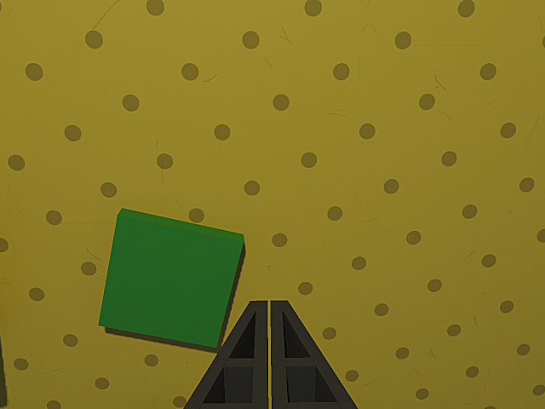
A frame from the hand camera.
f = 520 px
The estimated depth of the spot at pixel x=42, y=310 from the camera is 25.8 cm.
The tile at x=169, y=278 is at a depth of 24.6 cm.
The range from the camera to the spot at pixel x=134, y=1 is 21.6 cm.
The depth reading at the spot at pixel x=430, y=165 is 24.6 cm.
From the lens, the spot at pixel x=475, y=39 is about 22.9 cm away.
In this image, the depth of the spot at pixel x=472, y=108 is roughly 23.8 cm.
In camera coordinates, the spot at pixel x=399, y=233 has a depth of 25.6 cm.
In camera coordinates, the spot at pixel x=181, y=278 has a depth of 24.6 cm.
